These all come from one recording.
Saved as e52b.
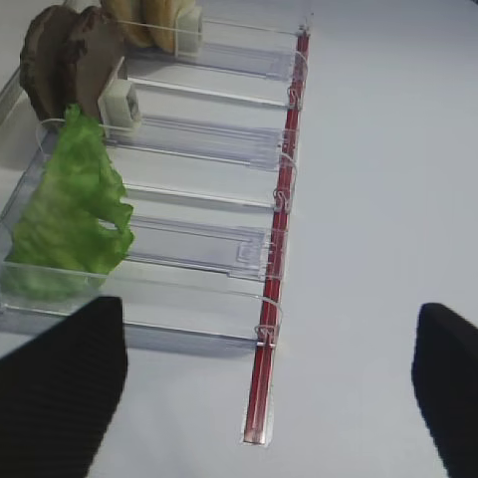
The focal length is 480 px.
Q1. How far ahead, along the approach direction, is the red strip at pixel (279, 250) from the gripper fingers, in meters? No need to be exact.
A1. 0.20 m

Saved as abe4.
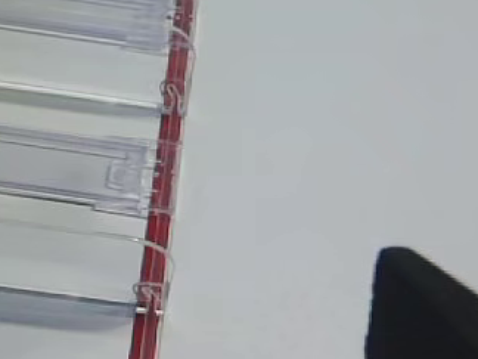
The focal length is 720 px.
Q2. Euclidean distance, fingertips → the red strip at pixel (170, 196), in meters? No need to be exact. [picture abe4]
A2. 0.21 m

